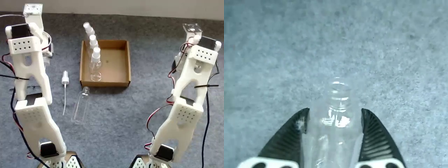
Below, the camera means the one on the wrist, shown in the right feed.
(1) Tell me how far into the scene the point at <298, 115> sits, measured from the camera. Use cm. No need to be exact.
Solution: 11 centimeters
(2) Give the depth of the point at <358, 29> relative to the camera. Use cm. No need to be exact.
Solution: 17 centimeters
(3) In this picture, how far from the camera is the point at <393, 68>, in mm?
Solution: 187 millimeters
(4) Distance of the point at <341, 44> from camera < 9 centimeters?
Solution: No
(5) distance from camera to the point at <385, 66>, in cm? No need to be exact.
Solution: 19 centimeters
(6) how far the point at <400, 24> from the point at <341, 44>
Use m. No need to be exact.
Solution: 0.07 meters
